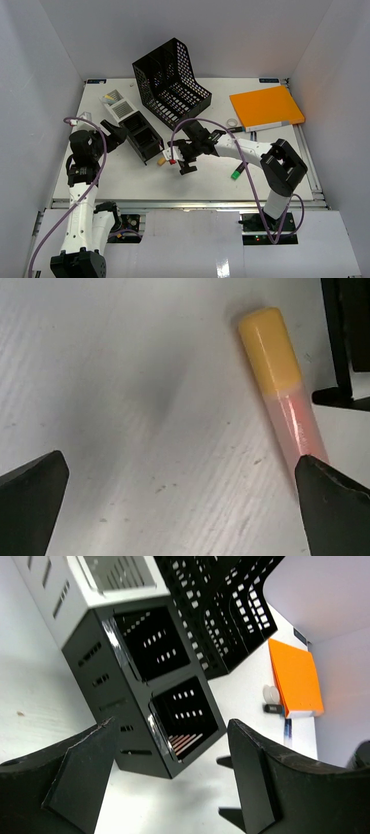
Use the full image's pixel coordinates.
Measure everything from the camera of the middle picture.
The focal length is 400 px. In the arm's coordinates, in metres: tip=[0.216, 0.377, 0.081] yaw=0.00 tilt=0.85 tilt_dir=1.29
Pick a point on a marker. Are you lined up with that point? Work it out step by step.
Marker: pixel (279, 382)
Where the gripper would land if lowered straight down: (149, 442)
Error right in the image ~ 0.063 m
Error up in the image ~ 0.031 m
Image right, in the arm's axes = (cos(yaw), sin(yaw)) = (cos(0.00), sin(0.00)) = (1.000, 0.000)
Image up, in the arm's axes = (-sin(yaw), cos(yaw)) = (0.000, 1.000)
Move = error right * image right + error up * image up = 0.063 * (1.000, 0.000) + 0.031 * (0.000, 1.000) = (0.063, 0.031) m
New position = tip + move = (0.216, 0.377) + (0.063, 0.031) = (0.279, 0.408) m
Length of the move = sqrt(0.063**2 + 0.031**2) = 0.070 m
Lined up (within 0.02 m)? 0.070 >= 0.02, so no
